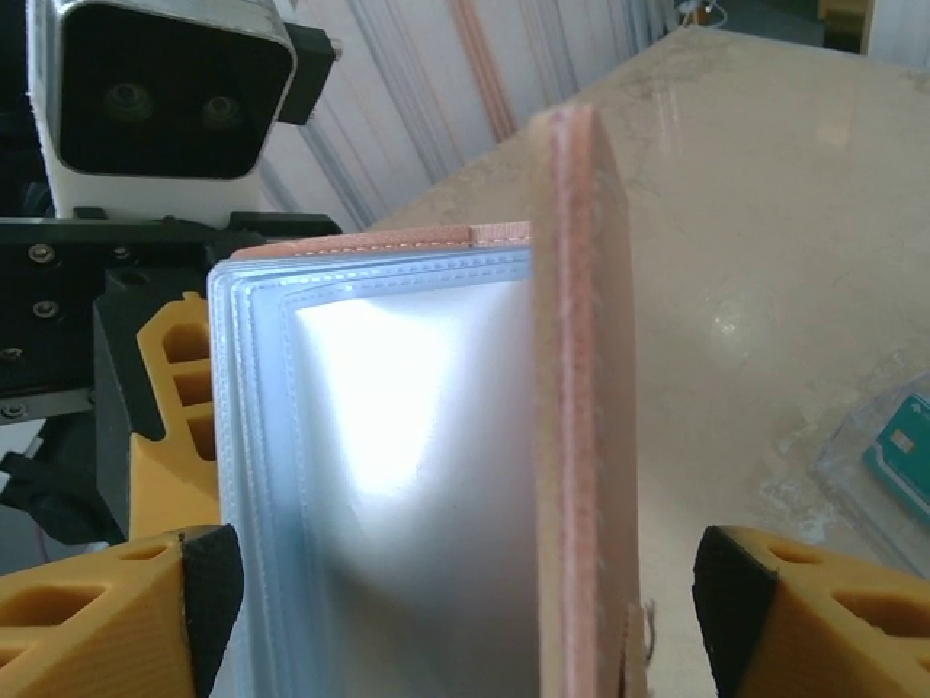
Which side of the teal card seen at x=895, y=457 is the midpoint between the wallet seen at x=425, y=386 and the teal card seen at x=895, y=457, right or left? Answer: Left
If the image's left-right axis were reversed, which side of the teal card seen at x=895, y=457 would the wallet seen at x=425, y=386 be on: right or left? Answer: Right
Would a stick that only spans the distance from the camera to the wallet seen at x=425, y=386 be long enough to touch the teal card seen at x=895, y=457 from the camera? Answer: No
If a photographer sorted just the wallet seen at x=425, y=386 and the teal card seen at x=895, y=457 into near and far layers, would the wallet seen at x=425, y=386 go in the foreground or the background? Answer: The foreground
